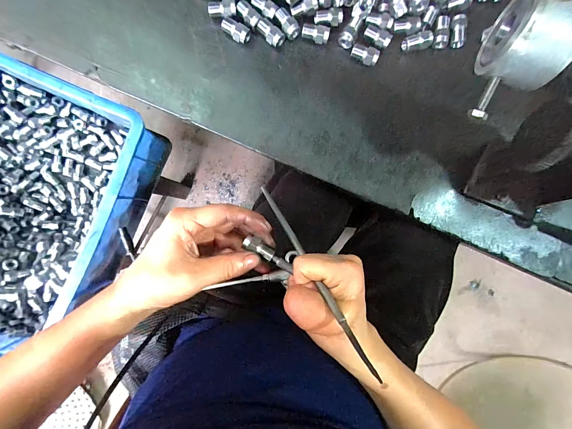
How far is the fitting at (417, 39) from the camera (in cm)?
31.3
